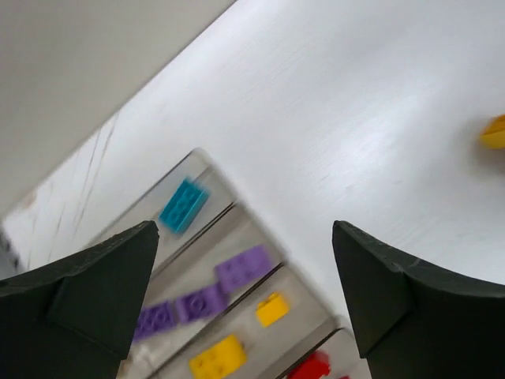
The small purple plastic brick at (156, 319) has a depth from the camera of 0.36 metres.
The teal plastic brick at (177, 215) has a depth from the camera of 0.38 metres.
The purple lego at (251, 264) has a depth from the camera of 0.33 metres.
